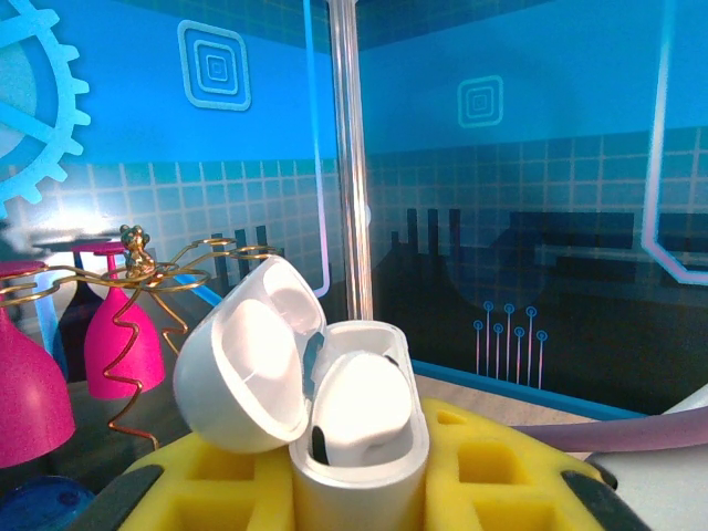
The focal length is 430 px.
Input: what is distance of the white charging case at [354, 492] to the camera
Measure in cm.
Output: 5.5 centimetres
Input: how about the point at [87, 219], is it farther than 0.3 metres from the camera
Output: Yes
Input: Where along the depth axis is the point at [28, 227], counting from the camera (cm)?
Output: 46.3 centimetres
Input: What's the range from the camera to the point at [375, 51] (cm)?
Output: 79.3 centimetres
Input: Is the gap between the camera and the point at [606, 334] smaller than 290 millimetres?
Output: No
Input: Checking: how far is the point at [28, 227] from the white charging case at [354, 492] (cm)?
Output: 54.5 centimetres
